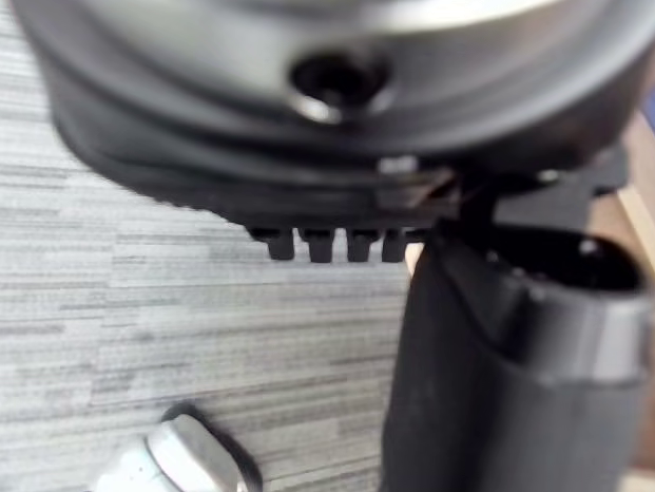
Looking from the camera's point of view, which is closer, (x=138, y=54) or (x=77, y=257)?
(x=138, y=54)

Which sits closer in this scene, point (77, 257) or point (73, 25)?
point (73, 25)

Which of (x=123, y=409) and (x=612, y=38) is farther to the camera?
(x=123, y=409)

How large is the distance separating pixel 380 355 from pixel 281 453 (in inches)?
9.69

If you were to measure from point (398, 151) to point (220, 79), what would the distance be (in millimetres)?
28

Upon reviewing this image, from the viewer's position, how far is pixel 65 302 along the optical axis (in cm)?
52.4

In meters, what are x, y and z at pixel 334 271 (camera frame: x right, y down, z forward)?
(0.016, 0.058, 0.664)

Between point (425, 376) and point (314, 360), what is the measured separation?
1.818ft

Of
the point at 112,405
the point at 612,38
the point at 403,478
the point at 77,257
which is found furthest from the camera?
the point at 77,257

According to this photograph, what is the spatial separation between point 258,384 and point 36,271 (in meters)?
0.41

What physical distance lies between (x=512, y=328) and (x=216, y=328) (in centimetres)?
58.1

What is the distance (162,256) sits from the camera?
591 millimetres

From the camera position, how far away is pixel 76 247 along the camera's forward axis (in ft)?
1.84

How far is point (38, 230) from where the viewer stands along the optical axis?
0.56 meters

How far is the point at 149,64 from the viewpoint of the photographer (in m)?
0.05

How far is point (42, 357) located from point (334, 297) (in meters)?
0.48

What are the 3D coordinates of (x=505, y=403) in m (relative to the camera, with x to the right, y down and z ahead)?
(0.026, 0.023, 0.042)

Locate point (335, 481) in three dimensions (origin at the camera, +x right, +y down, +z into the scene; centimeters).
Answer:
(1.4, 40.0, 50.8)

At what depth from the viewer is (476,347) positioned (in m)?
0.05

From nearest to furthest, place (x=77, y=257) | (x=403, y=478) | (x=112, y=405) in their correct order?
(x=403, y=478) < (x=112, y=405) < (x=77, y=257)

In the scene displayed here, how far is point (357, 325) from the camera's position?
0.63m

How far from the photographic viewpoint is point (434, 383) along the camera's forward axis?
0.06 m

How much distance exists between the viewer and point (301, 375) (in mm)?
564
